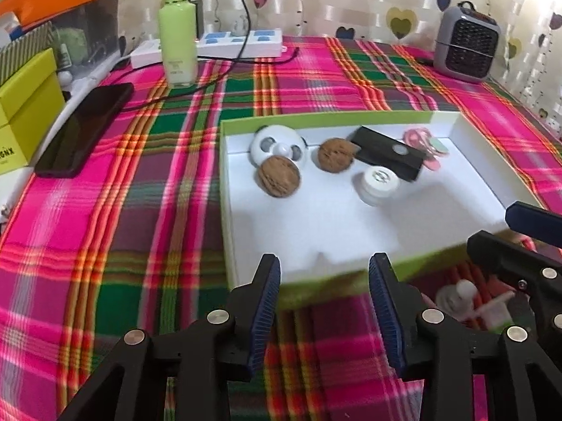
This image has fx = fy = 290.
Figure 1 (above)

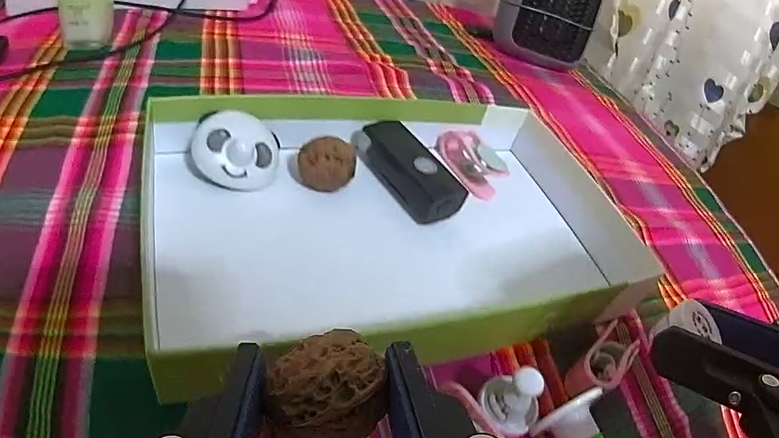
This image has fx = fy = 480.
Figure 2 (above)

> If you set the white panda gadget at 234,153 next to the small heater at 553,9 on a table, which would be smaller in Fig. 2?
white panda gadget
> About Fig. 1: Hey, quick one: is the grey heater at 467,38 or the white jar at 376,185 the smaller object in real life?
white jar
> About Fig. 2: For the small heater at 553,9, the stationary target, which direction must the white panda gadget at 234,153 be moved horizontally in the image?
right
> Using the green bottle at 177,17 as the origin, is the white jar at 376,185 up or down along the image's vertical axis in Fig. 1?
down
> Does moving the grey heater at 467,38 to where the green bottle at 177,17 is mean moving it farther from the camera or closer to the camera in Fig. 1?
closer
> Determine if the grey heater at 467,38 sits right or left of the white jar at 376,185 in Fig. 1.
right
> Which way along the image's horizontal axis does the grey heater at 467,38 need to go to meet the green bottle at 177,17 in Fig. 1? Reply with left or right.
left
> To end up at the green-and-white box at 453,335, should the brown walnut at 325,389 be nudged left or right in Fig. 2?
right
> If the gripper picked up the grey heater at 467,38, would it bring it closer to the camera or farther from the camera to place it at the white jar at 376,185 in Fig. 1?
closer
